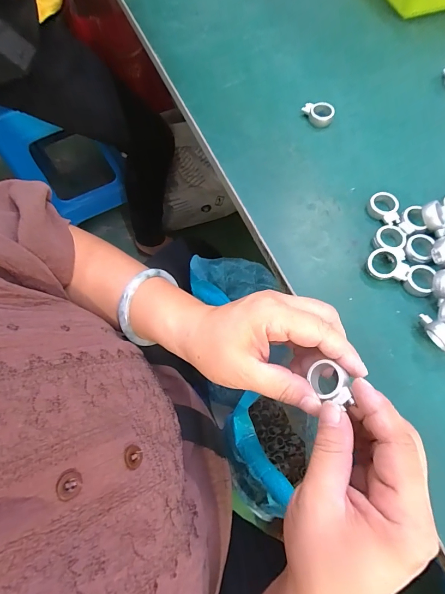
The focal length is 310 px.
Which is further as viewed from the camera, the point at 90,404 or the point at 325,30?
the point at 325,30

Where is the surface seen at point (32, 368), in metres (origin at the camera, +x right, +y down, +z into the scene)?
(-0.106, 0.040, 0.175)

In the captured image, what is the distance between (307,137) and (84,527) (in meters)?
0.376

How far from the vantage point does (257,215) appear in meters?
0.308

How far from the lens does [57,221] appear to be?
0.274 meters

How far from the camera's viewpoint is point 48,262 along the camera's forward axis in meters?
0.254

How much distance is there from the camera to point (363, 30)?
0.399 m

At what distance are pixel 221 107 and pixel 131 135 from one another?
47.1 cm

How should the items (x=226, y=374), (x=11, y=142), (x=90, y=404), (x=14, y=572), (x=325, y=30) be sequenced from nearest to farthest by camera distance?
1. (x=14, y=572)
2. (x=90, y=404)
3. (x=226, y=374)
4. (x=325, y=30)
5. (x=11, y=142)

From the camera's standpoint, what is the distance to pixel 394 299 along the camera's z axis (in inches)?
10.42

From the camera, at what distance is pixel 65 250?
266 mm

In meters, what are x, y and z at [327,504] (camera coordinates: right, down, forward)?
(0.054, 0.106, 0.160)

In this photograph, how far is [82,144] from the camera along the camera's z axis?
1.186 m

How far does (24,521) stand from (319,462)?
5.88 inches

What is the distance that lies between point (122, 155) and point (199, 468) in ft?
2.685

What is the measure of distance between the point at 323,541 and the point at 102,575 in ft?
0.361

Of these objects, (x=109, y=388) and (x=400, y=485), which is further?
(x=109, y=388)

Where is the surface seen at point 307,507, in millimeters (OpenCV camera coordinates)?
(44, 110, 163)

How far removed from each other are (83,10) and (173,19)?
386 mm

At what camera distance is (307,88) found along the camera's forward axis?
363 millimetres

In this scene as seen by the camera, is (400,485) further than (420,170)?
No

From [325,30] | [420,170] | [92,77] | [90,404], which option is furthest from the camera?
[92,77]

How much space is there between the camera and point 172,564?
0.180 metres
